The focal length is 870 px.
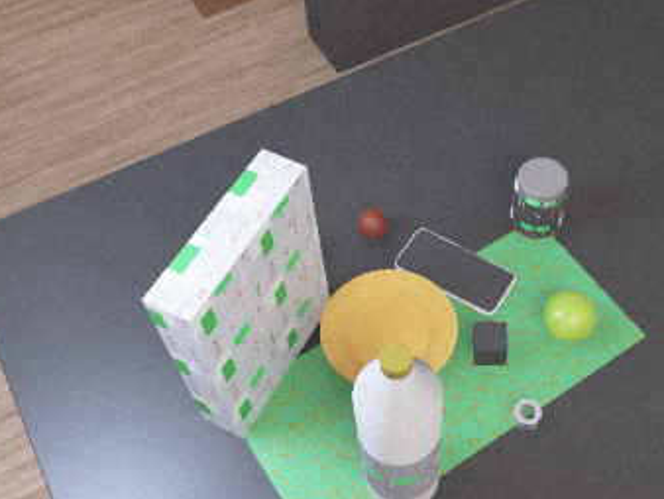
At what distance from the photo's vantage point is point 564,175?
3.738 ft

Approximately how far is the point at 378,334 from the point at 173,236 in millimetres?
335

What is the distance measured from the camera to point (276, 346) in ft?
3.49

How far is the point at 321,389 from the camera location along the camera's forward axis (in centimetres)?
110.9

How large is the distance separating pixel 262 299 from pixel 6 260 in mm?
474

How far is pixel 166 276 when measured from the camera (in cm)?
87.5

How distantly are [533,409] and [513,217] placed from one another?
0.932ft

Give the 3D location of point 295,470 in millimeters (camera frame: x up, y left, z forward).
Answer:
(-265, 43, 1053)

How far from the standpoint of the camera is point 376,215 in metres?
1.21

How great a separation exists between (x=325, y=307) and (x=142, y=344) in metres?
0.24

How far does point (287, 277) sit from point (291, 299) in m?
0.04

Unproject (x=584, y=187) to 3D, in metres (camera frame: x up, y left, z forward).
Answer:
(0.092, -0.374, 1.254)

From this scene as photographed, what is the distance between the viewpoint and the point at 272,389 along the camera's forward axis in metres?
1.11

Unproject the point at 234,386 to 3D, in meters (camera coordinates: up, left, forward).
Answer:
(-0.154, 0.108, 0.997)

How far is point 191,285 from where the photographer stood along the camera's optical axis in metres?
0.87

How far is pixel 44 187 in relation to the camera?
232.2 cm

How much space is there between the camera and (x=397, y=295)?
3.829ft

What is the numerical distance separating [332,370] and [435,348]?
134mm
